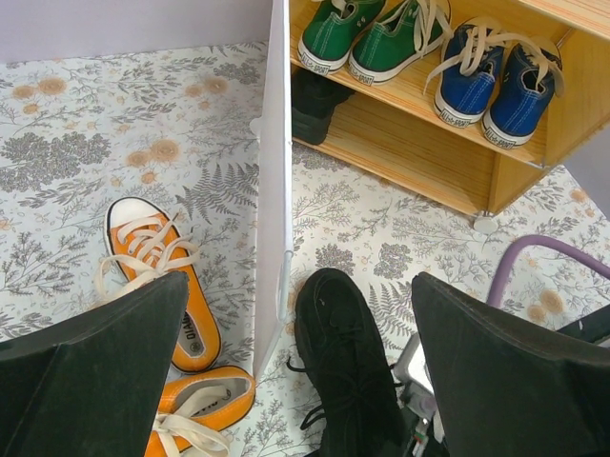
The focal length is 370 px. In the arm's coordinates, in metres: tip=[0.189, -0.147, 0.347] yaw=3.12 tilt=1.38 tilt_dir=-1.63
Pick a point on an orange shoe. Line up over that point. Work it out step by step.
Orange shoe: pixel (147, 247)
Going straight down, the gripper lands at: (251, 375)
Offset right in the image ≈ -0.132 m
Offset up in the image ≈ 0.141 m
Image right, in the arm's axes = (cos(yaw), sin(yaw)) = (cos(3.12), sin(3.12)) = (-1.000, 0.022)
Image up, in the arm's axes = (-sin(yaw), cos(yaw)) = (-0.022, -1.000)
Move = offset right × image right + offset up × image up = -0.132 × (-1.000, 0.022) + 0.141 × (-0.022, -1.000) = (0.129, -0.144) m
New position = tip + move = (0.189, -0.147) + (0.129, -0.144) = (0.318, -0.291) m
Length of the move = √(0.129² + (-0.144)²) = 0.193 m
Already lined up (within 0.02 m)? 0.193 ≥ 0.02, so no
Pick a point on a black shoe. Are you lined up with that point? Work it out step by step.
Black shoe: pixel (339, 347)
Going straight down, the gripper lands at: (251, 375)
Offset right in the image ≈ 0.095 m
Offset up in the image ≈ 0.032 m
Image right, in the arm's axes = (cos(yaw), sin(yaw)) = (cos(3.12), sin(3.12)) = (-1.000, 0.022)
Image up, in the arm's axes = (-sin(yaw), cos(yaw)) = (-0.022, -1.000)
Move = offset right × image right + offset up × image up = 0.095 × (-1.000, 0.022) + 0.032 × (-0.022, -1.000) = (-0.096, -0.030) m
New position = tip + move = (0.189, -0.147) + (-0.096, -0.030) = (0.093, -0.177) m
Length of the move = √((-0.096)² + (-0.030)²) = 0.101 m
Lined up (within 0.02 m)? 0.101 ≥ 0.02, so no
